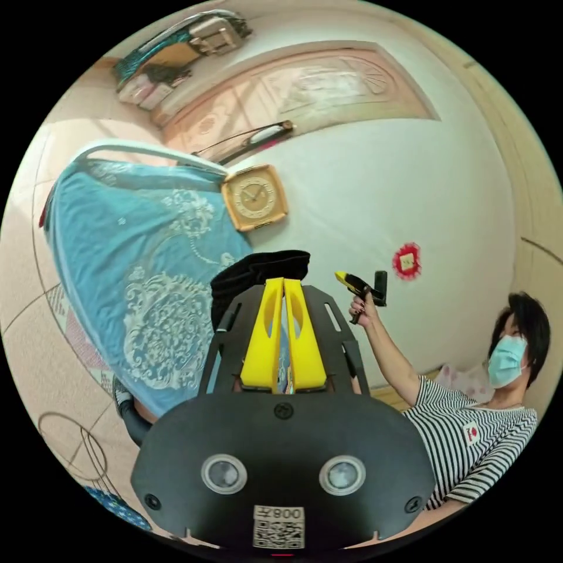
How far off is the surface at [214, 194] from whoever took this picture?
92.0 cm
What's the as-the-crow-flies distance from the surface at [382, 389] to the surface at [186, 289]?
216.2 cm
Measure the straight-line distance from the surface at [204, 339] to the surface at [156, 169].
80.9 cm
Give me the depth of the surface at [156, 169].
48.8 cm
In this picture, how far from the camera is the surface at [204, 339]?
64.6 cm
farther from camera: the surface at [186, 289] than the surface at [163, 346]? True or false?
true
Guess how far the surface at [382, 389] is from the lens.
150.7 cm
